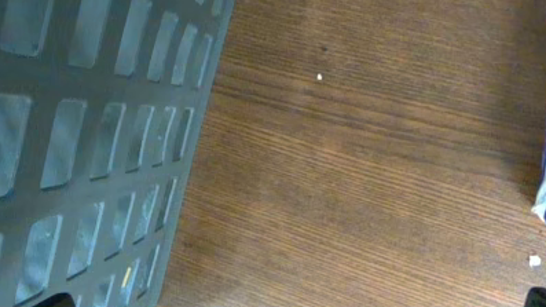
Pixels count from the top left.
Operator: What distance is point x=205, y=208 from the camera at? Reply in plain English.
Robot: It's about 282 mm away.
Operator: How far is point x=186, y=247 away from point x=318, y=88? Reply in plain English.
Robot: Close to 129 mm.
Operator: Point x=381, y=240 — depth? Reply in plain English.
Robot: Close to 251 mm.
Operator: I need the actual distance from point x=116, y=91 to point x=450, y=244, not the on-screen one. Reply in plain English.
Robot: I get 187 mm.
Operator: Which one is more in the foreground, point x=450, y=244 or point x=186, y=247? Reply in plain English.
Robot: Point x=450, y=244 is nearer.
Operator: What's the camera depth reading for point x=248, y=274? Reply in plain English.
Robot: About 275 mm from the camera.
